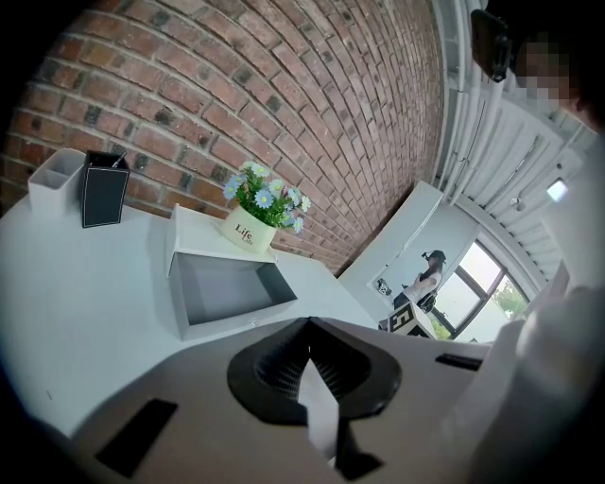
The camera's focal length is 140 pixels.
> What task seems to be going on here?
A gripper is held near a white surface with an open box on it, but the exact task isn't clear.
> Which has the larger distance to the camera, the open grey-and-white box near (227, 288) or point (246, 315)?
The open grey-and-white box near (227, 288)
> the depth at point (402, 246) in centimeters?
Roughly 113.7 centimeters
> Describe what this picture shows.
A fisheye view from a gripper shows a white surface with an open box, a pot of flowers and black and white containers beside a brick wall, with a person in the background near a window.
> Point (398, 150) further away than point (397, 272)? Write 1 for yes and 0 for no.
0
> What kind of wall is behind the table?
It is a red brick wall.
